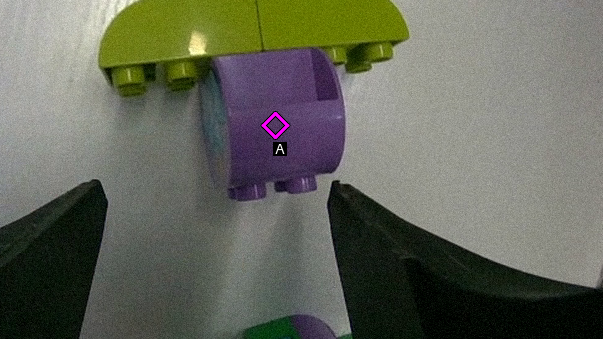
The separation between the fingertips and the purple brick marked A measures 3.3 cm.
